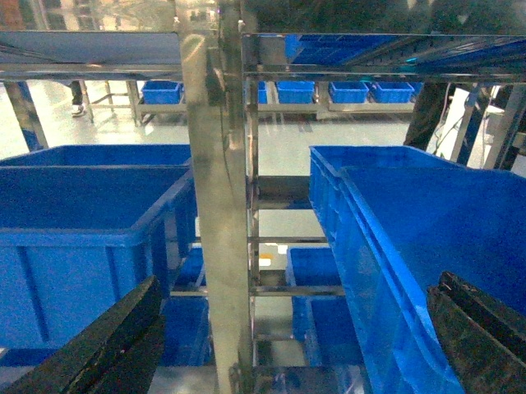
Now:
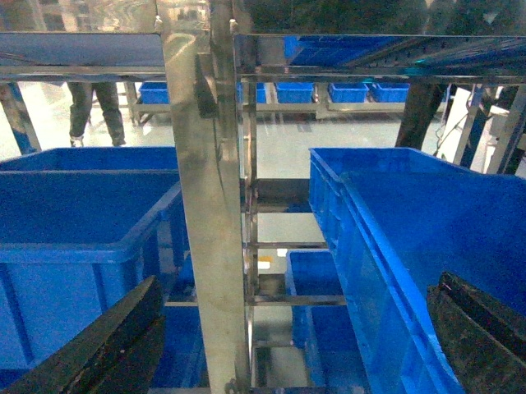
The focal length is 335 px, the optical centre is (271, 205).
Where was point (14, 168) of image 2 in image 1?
[22, 163]
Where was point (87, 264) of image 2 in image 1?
[101, 248]
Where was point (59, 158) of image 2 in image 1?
[67, 154]
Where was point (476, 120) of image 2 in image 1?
[472, 119]
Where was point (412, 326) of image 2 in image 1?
[403, 303]
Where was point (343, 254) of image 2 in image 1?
[341, 244]
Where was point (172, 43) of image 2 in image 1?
[189, 41]
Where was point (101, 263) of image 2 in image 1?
[114, 247]
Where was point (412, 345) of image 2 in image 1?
[403, 320]
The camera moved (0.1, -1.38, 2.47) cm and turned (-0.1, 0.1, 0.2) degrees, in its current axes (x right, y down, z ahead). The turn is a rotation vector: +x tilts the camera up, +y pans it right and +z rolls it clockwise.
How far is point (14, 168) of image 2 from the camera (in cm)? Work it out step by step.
Match in image 1: (22, 163)
Lens distortion: small
With the camera's turn undone = (22, 163) rotated by (0.1, -0.1, -0.2) degrees = (21, 163)
Parallax in x = 21 - 14 = 7 px, too small to triangulate
Depth by eye ≈ 85.1 cm
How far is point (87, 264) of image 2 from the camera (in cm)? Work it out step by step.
Match in image 1: (101, 248)
Lens distortion: small
With the camera's turn undone = (101, 248) rotated by (0.1, -0.1, -0.2) degrees = (100, 248)
Parallax in y = 248 - 264 = -16 px
Pixels from centre = 248 - 205 = 43 px
Depth = (focal length * move down - pixels from centre * move ahead) / parallax = (335 * (-1.38) - 43 * 2.47) / (-16) = (-462.3 - 106.21) / (-16) = -568.51 / (-16) = 35.5 cm
